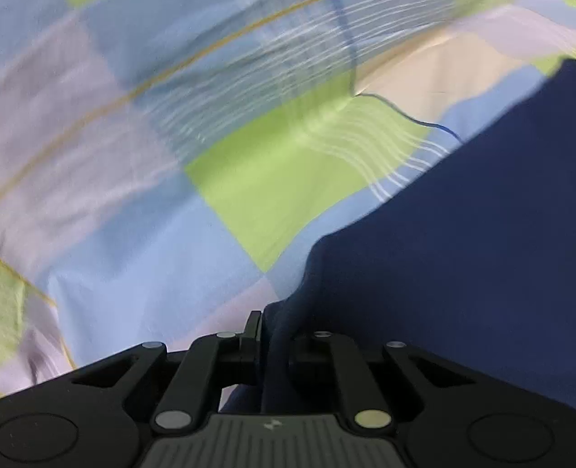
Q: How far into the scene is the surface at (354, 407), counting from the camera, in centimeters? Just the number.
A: 6.3
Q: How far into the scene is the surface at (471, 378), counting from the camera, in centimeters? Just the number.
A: 6.9
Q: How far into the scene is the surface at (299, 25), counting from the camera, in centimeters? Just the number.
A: 21.9
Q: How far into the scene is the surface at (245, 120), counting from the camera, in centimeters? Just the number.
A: 25.0
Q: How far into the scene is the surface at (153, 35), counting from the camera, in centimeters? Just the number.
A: 17.0
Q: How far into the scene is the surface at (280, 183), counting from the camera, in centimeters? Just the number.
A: 29.9
